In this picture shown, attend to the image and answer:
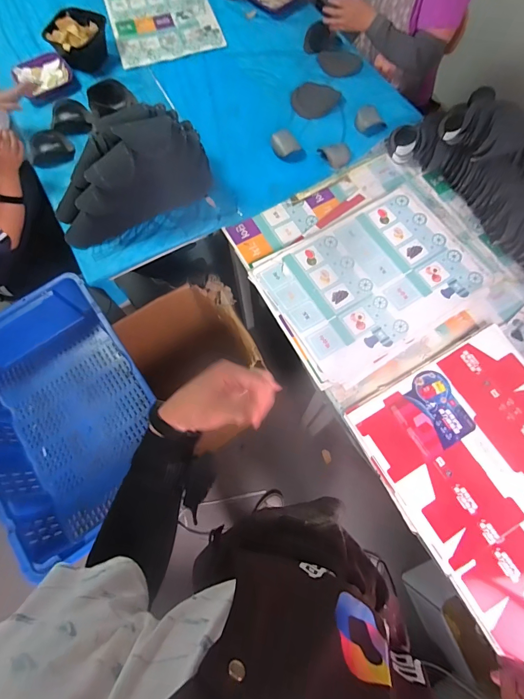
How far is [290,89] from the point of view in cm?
130.6

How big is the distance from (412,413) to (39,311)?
3.564 feet

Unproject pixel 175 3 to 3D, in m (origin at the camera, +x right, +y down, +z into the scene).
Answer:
(-0.364, -1.457, 1.505)

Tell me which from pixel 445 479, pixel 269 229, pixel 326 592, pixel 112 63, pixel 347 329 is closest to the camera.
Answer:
pixel 326 592

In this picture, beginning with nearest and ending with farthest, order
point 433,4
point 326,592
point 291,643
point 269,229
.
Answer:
1. point 291,643
2. point 326,592
3. point 269,229
4. point 433,4

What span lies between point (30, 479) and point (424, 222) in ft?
4.522

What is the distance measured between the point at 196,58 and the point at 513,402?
1626 millimetres

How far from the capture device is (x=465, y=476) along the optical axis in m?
0.847

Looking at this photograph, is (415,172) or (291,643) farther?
(415,172)

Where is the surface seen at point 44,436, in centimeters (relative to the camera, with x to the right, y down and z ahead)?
(-64.6, 25.8, 106.3)

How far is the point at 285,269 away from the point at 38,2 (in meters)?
1.748

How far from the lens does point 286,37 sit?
1.442m

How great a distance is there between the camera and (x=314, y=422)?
5.457 feet

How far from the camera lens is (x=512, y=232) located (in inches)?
40.48

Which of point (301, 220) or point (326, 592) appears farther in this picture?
point (301, 220)

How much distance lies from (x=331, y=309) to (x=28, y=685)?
2.949 feet

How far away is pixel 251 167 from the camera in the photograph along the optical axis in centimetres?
115.9

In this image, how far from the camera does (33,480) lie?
1016mm

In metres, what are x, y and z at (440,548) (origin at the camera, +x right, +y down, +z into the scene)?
(0.394, 0.440, 0.789)

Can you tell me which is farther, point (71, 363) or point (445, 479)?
point (71, 363)

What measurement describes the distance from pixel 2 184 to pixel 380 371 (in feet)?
4.155

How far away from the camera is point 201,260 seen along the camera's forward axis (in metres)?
1.947

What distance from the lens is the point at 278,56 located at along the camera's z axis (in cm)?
140.4
